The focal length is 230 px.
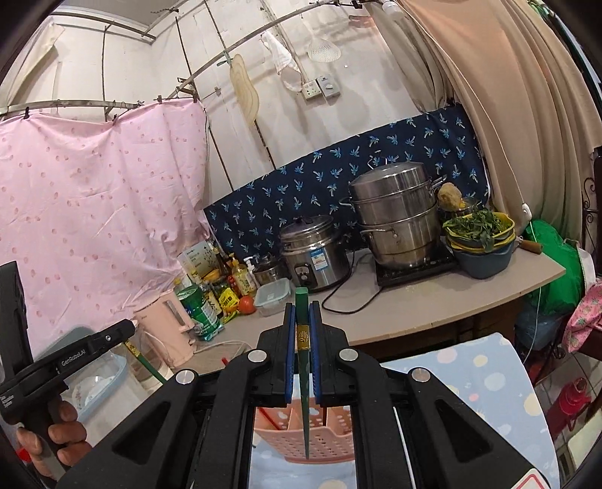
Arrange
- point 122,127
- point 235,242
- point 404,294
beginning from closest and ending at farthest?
point 404,294 → point 122,127 → point 235,242

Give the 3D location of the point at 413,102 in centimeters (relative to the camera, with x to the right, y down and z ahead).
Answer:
(54.7, -74.4, 88.2)

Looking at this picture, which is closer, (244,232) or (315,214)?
(315,214)

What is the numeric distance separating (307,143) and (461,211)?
0.783 m

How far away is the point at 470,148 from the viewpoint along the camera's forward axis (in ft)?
2.373

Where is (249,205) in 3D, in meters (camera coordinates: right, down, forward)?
(-0.273, -0.242, 1.162)

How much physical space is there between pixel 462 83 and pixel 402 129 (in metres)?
0.375

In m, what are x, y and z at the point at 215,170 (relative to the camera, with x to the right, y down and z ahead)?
(-0.510, -0.484, 1.242)

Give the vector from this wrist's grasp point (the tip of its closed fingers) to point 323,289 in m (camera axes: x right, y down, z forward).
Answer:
(0.077, 0.104, 0.763)

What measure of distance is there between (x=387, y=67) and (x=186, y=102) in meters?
1.094

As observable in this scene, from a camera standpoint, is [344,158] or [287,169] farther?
[287,169]

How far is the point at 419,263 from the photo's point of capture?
689 mm

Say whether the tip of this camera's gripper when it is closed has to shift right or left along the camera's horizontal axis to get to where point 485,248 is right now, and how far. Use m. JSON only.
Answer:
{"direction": "right", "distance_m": 0.474}

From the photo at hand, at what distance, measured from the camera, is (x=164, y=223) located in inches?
38.29

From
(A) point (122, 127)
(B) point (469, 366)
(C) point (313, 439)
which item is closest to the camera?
(C) point (313, 439)

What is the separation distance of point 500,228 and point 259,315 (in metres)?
0.899

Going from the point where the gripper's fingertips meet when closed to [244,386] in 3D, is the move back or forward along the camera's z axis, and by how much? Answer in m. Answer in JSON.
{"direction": "back", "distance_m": 0.071}

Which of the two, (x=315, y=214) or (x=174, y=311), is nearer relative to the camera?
(x=174, y=311)

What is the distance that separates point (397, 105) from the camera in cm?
90.9

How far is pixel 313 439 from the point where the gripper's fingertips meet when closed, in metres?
0.278

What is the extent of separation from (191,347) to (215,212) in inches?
29.90

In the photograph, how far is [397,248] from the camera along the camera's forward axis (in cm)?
68.2

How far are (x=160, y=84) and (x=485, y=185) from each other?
178.8 cm

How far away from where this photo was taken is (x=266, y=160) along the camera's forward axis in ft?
3.808

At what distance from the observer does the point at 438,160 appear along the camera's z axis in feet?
2.768

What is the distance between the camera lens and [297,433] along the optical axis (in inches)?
10.23

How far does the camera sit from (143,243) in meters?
0.827
